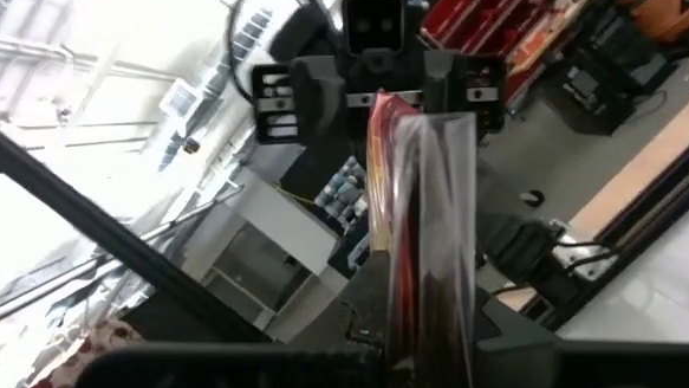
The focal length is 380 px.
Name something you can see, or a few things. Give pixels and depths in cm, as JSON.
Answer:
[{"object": "packet", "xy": [422, 221], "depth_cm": 6.6}]

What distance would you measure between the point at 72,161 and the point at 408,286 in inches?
154.95

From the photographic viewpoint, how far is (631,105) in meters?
2.310

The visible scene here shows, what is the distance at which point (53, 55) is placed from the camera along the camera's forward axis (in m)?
2.519

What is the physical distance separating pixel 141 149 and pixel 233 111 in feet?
3.320

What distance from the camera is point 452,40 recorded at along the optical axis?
361.1 centimetres

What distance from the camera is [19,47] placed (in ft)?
7.569

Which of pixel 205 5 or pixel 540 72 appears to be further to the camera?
pixel 205 5

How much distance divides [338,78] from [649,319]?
445mm

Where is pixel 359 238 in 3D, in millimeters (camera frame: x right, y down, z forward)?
(109, 309, 2659)

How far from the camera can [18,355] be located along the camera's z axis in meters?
3.401

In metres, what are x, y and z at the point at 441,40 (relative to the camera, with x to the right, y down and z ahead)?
(0.928, -1.461, 3.630)

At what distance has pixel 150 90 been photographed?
3595mm

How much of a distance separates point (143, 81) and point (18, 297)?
1927 millimetres

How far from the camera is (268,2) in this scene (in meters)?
3.561

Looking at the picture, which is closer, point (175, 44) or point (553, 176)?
point (553, 176)

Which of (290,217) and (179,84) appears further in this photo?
(290,217)

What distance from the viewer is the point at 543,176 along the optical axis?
8.832 feet
